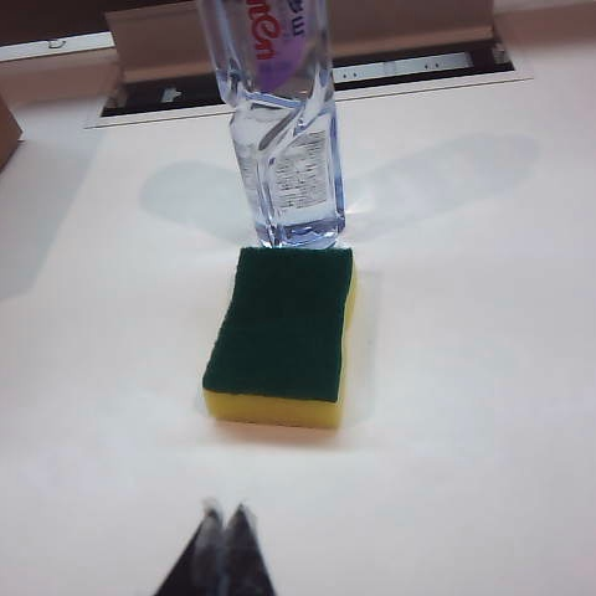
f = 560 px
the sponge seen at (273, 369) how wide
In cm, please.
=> approx. 6.5 centimetres
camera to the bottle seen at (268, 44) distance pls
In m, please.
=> approx. 0.261 metres
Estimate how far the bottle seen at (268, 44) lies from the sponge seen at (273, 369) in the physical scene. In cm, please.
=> approx. 15.5 centimetres
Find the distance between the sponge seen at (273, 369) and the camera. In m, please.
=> approx. 0.285 metres
